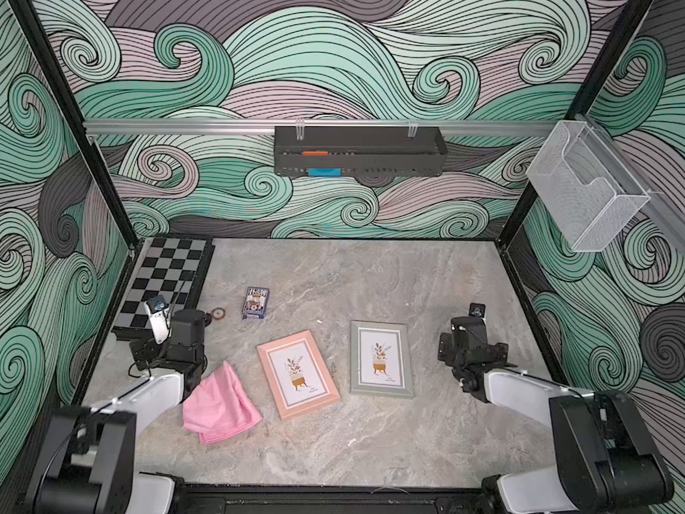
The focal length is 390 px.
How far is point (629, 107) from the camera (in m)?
0.812
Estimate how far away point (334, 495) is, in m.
0.779
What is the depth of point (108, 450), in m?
0.437
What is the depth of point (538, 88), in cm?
90.5
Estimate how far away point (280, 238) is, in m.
1.270
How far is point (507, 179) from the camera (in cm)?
111.4
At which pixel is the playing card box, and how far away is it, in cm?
(254, 307), 105.1 cm
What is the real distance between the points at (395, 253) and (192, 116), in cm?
69.3
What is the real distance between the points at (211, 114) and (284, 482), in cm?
84.7
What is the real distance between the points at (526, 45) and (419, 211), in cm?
48.6
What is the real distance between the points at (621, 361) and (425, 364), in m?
0.401
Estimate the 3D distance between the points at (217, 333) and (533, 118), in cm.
96.3
